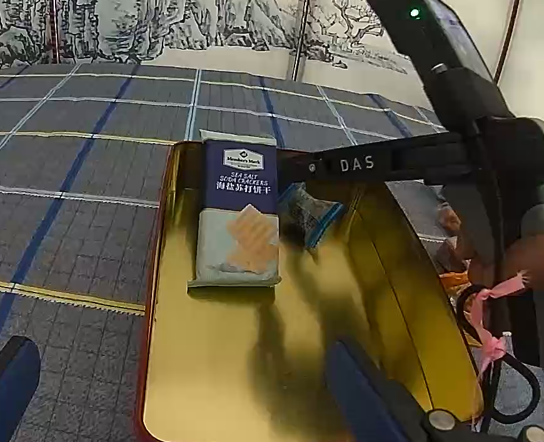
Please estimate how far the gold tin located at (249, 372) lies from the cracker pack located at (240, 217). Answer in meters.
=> About 0.105m
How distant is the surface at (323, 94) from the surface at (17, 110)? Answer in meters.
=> About 0.473m
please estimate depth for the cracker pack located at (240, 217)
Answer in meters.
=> About 0.264m
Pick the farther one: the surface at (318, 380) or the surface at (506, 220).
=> The surface at (318, 380)
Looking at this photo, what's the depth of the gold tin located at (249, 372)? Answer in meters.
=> About 0.214m
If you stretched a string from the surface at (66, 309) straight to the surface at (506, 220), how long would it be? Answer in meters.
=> About 0.251m
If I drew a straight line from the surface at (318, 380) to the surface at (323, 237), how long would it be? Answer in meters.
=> About 0.135m
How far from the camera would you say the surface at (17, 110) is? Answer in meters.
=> About 0.408m
